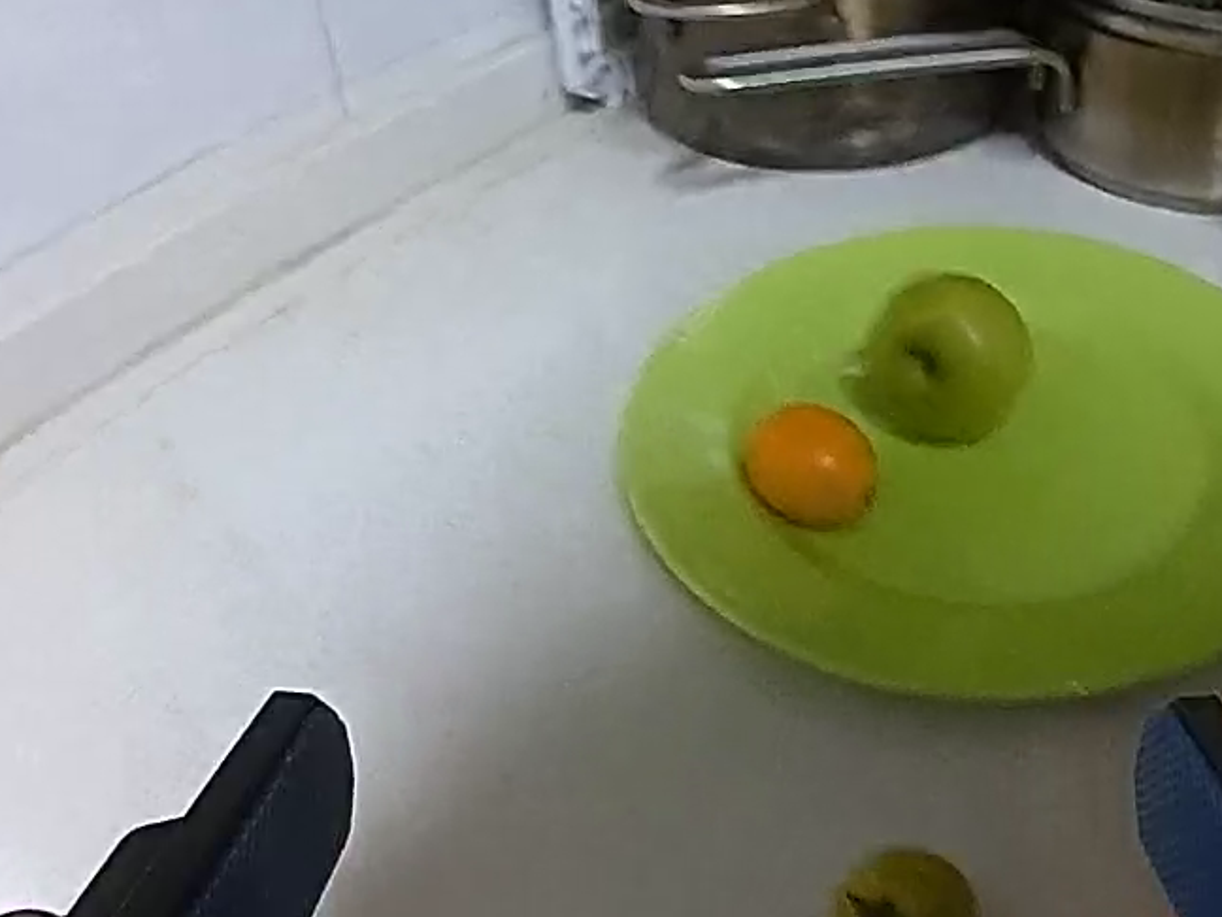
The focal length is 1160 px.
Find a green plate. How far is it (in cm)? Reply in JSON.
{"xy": [1136, 553], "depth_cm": 31.4}
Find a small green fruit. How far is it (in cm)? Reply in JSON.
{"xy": [909, 916], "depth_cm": 21.4}
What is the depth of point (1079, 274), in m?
0.414
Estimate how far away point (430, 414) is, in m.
0.404
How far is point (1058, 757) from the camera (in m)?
0.268
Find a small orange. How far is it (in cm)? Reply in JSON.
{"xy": [809, 463], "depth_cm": 32.1}
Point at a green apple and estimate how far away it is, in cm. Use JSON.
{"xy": [951, 359], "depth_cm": 33.7}
